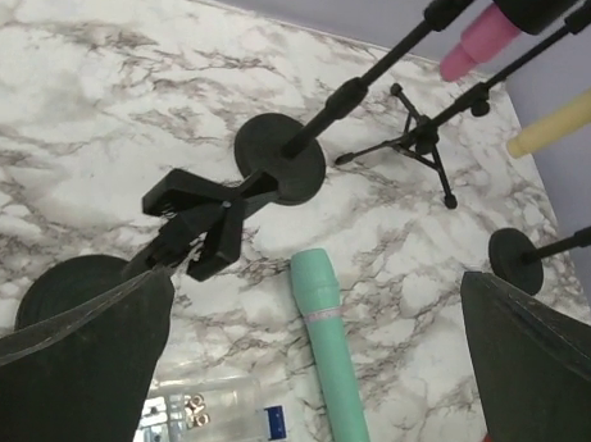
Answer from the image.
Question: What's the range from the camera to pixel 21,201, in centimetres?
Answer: 41.7 centimetres

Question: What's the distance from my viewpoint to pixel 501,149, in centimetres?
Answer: 83.5 centimetres

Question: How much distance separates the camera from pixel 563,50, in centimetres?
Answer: 86.7 centimetres

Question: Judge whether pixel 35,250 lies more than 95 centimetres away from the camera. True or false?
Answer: False

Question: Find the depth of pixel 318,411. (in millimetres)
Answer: 478 millimetres

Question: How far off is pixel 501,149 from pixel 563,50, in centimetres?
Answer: 23.0 centimetres

